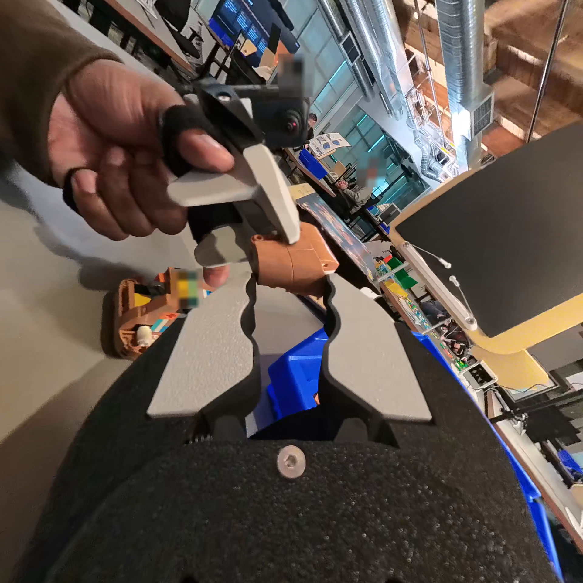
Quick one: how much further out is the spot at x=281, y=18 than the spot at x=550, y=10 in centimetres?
about 202.7 cm
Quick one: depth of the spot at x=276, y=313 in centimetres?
about 31.7 cm
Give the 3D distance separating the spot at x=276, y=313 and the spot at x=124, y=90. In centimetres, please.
about 24.0 cm
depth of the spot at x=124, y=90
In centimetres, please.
about 14.0 cm
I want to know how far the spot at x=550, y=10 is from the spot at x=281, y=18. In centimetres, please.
about 408.5 cm
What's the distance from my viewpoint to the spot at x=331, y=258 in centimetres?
about 13.4 cm
